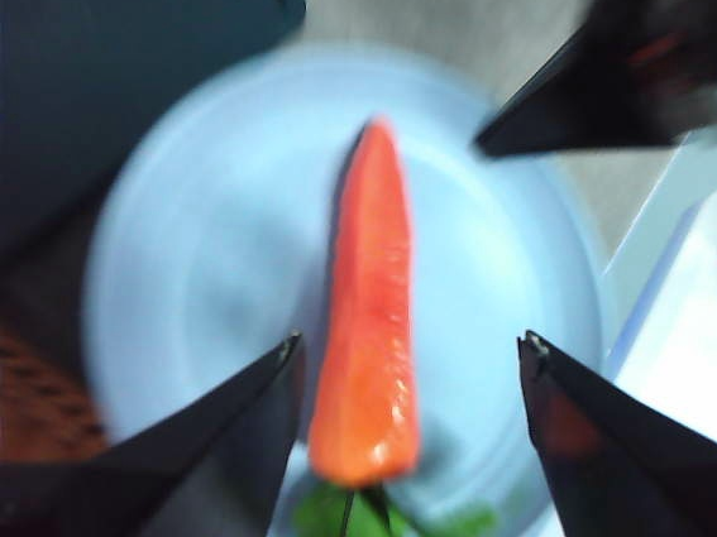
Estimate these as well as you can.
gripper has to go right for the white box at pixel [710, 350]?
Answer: yes
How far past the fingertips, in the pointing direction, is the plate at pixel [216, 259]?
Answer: 10.0 cm
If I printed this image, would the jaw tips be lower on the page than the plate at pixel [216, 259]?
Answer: yes
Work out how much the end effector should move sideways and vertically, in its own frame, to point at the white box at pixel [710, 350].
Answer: 18.2 cm right / 11.9 cm down
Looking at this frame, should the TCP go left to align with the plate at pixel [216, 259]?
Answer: yes
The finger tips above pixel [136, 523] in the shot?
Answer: yes
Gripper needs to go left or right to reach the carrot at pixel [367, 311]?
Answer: left
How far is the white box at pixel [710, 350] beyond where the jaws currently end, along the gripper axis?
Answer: 19.3 cm
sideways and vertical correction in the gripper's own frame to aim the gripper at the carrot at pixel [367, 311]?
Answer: 1.8 cm left / 3.1 cm down
